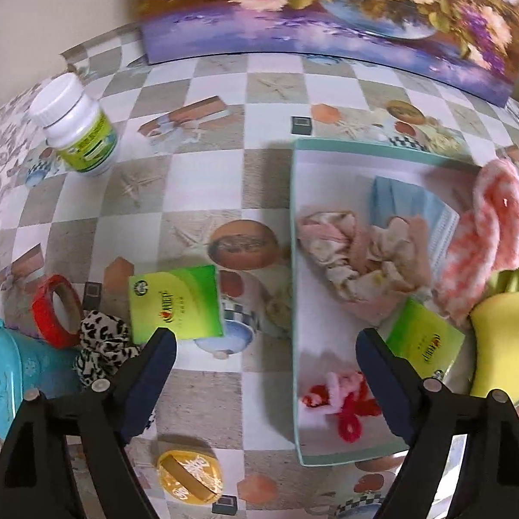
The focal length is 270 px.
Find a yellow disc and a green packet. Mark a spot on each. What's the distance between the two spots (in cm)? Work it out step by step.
Yellow disc: at (188, 478), depth ≈ 13.4 cm
Green packet: at (175, 305), depth ≈ 16.1 cm
Gap in the image plane ≈ 12.5 cm
Depth gap = 16.1 - 13.4 = 2.7 cm
Total distance = sqrt(gap in the image plane^2 + depth gap^2) = sqrt(12.5^2 + 2.7^2) = 12.8 cm
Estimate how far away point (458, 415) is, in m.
0.05
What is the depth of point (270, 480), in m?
0.15
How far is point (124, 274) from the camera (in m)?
0.19
